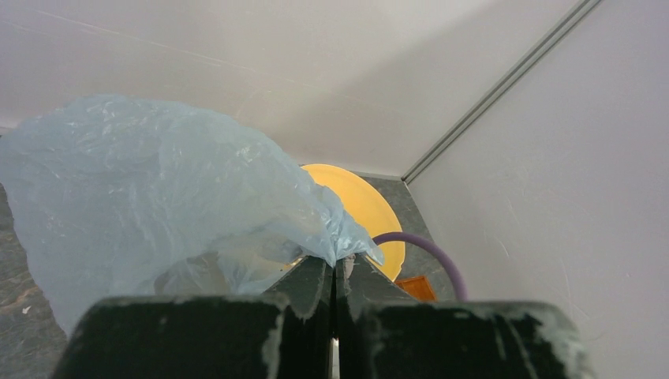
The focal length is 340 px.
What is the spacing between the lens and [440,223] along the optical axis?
1066 mm

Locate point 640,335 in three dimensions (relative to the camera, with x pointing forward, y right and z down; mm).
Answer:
(665, 592, 286)

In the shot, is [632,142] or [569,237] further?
[569,237]

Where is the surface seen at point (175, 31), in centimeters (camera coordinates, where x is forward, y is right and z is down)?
(57.1, -27.8, -26.8)

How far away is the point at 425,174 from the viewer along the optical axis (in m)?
1.13

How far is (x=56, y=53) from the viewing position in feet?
1.77

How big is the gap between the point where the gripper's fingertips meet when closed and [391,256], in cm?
42.2

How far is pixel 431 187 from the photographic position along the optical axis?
3.634 ft

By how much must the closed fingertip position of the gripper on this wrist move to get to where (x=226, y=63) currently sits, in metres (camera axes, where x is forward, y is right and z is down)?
(0.495, -0.215, -0.260)

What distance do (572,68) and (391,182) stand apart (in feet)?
1.84

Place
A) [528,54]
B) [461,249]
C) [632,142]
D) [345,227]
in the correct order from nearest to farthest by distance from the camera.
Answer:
[345,227] < [632,142] < [528,54] < [461,249]

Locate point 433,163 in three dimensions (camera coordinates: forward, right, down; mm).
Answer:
(1107, 303, -87)

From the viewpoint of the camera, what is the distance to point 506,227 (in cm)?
89.8

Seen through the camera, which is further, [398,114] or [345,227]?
[398,114]

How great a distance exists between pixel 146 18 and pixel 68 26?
0.11 metres

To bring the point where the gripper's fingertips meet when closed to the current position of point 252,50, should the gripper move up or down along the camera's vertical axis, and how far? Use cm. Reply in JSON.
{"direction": "up", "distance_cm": 28.2}

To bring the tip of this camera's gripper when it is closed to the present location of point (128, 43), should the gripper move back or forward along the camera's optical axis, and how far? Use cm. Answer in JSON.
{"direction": "forward", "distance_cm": 41.1}

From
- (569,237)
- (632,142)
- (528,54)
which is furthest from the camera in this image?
(528,54)

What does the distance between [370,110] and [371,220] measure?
1.178 ft

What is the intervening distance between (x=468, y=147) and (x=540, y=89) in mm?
236

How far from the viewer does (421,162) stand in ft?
3.71

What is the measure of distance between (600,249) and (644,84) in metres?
0.35

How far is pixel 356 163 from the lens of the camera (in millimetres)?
1035

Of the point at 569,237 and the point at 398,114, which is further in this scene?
the point at 398,114

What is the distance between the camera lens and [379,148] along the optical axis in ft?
3.31

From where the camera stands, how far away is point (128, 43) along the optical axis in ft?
1.84

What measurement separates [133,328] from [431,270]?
0.98 metres
